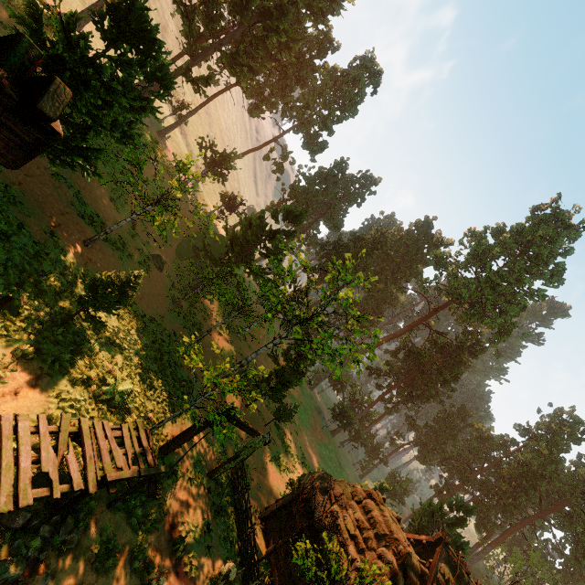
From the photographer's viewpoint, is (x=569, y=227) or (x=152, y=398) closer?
(x=152, y=398)

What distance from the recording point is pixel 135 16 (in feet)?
28.8

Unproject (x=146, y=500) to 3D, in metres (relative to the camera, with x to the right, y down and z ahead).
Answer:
(-5.28, 7.54, 10.60)

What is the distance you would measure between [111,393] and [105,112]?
10.4m

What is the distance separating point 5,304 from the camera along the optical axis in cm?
877

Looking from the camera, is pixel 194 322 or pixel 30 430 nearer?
pixel 30 430

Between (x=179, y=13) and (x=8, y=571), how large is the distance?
36.7 meters

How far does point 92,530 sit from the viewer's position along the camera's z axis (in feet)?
26.8

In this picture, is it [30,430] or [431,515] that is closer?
[30,430]

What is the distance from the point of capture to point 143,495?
995 cm

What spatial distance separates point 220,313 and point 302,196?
27.7 metres

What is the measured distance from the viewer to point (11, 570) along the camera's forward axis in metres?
6.04

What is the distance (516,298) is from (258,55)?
4829 cm

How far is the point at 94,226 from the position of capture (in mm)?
18266

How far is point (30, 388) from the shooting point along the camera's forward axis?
8.73m

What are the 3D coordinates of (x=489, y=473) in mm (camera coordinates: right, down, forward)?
(34072, 31226, 50594)

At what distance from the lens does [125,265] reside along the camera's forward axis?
65.3 ft

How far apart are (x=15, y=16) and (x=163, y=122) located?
116ft

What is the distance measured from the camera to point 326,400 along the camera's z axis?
67500 mm

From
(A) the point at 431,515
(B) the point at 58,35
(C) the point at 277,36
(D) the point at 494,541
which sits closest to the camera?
(B) the point at 58,35

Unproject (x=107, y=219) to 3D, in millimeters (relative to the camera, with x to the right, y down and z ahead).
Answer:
(-12805, -5027, 20234)

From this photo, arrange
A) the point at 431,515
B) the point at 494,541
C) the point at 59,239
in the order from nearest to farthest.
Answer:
1. the point at 59,239
2. the point at 431,515
3. the point at 494,541

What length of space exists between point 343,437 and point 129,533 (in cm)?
6349
